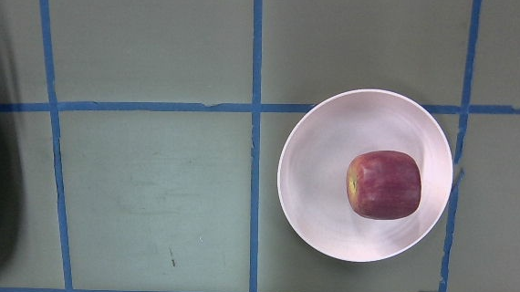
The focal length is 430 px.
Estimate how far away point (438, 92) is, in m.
0.48
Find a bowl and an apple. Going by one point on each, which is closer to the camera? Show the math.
Bowl: pixel (353, 123), depth ~ 48.8 cm
Apple: pixel (384, 181), depth ~ 43.2 cm
Comparison: 43.2 < 48.8
Closer: apple
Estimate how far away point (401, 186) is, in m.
0.43
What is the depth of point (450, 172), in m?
0.47
